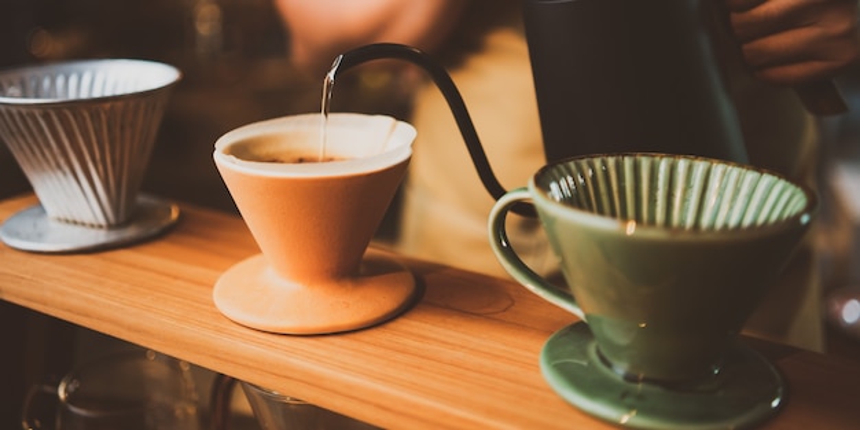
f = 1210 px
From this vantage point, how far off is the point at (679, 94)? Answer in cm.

about 66 centimeters

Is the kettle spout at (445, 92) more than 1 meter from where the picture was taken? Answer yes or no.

no

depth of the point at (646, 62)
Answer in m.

about 0.65 meters

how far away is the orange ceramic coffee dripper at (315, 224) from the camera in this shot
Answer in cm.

about 63 centimeters

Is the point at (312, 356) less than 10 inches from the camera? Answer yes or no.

no

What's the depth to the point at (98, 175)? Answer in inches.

about 29 inches

